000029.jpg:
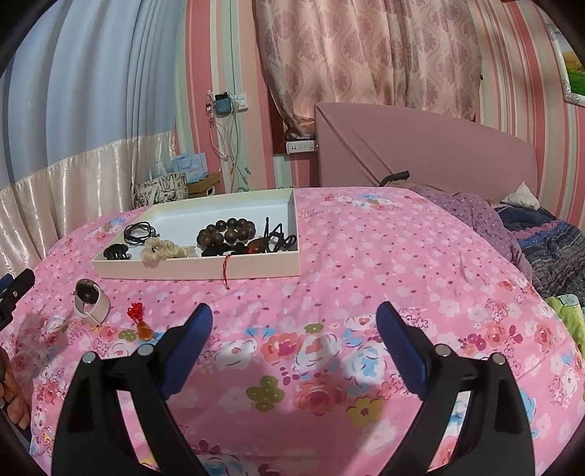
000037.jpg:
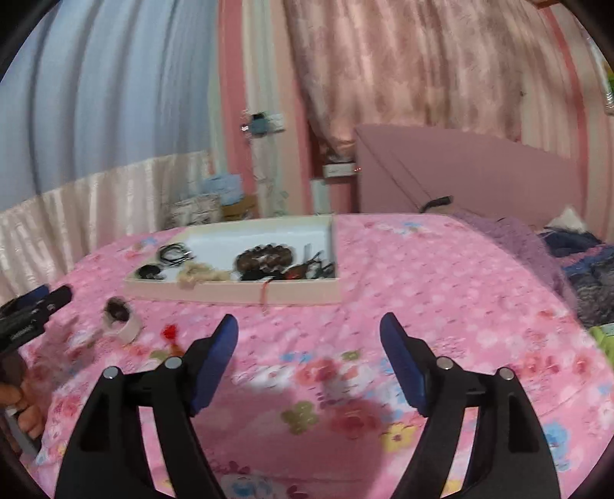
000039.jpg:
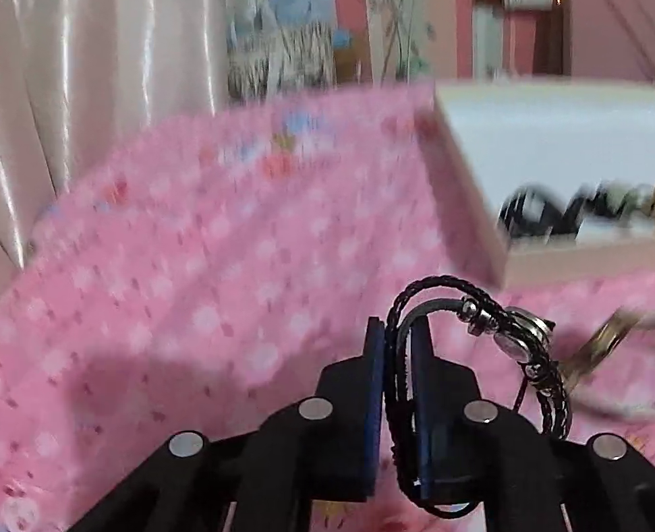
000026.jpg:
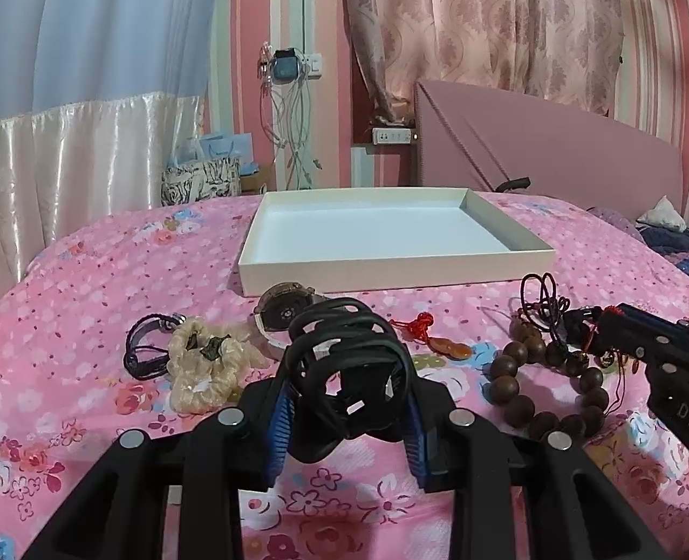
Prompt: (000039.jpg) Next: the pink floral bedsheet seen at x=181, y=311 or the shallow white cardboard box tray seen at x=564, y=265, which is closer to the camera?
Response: The shallow white cardboard box tray.

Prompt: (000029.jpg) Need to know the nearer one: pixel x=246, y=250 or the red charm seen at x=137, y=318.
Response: Looks like the red charm seen at x=137, y=318.

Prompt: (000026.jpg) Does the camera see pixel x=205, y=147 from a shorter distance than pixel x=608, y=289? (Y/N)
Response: N

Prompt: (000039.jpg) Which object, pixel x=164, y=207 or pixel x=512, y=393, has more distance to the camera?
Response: Pixel x=164, y=207 is deeper.

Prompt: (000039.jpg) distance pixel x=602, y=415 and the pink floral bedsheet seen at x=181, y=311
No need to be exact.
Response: About 221 mm apart.

